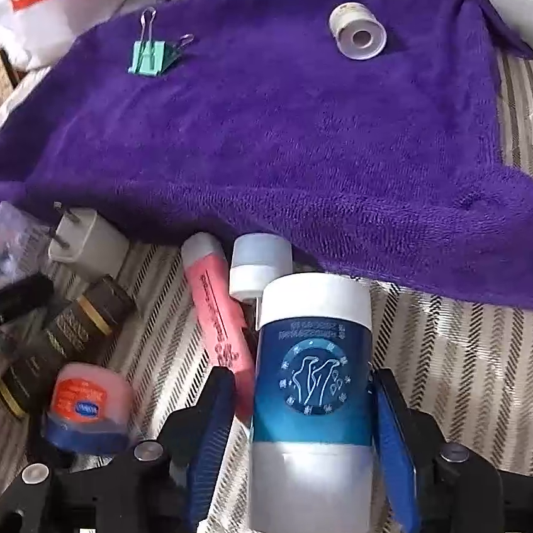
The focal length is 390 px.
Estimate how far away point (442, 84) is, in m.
0.179
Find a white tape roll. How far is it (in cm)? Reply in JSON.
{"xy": [358, 34], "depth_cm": 19.2}
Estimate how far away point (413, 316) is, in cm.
13.5
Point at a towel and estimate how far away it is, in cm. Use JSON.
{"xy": [375, 165], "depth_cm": 16.5}
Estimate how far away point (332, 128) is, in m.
0.180
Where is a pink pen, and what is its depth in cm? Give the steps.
Pixel: (222, 321)
Edges: (202, 334), (245, 322)
Size in pixels = √((245 − 202)² + (334 − 322)²) = 45 px
Actual size ≈ 1.7 cm
Distance = focal length × actual size / size in pixels = 390 × 1.7 / 45 = 14.7 cm
